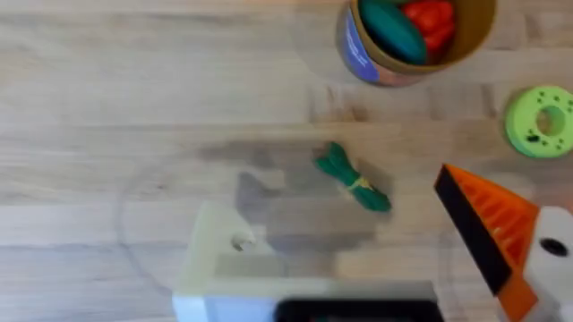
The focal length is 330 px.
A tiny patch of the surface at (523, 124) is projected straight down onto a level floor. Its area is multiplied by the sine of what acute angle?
81°
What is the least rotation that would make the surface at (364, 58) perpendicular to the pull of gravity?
84°
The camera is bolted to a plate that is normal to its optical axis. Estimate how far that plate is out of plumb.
86°
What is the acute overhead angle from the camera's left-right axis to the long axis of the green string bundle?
46°
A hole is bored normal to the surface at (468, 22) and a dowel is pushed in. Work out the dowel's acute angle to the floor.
5°
